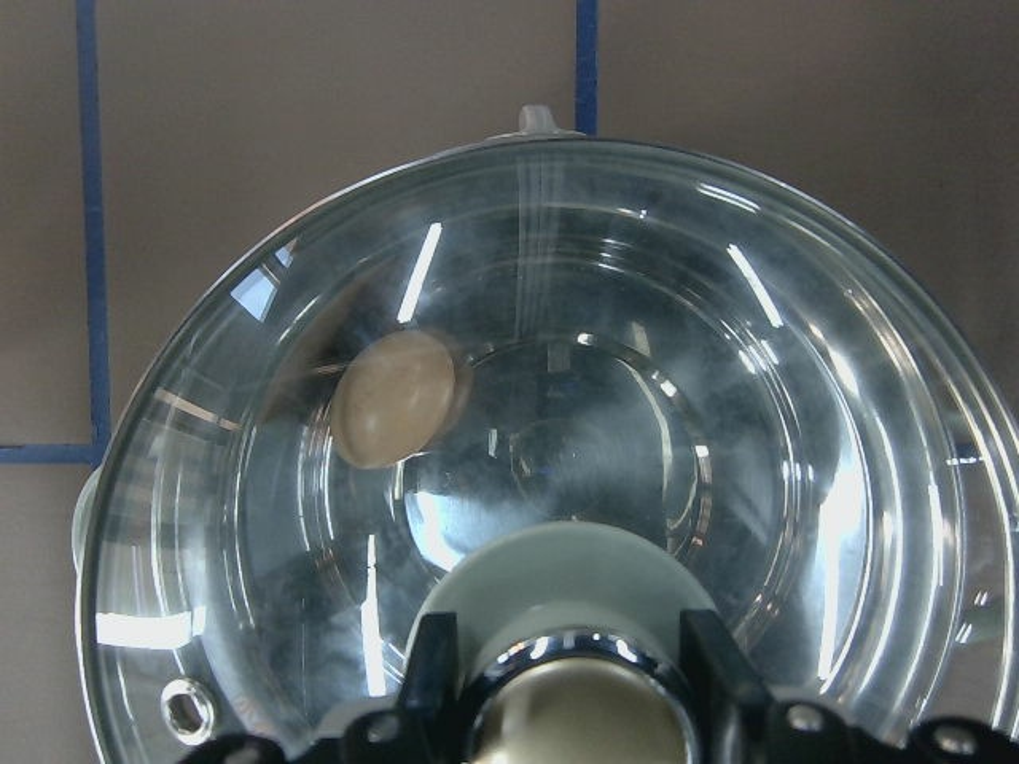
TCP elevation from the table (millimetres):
191
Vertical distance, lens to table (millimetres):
348
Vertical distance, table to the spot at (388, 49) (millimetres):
0
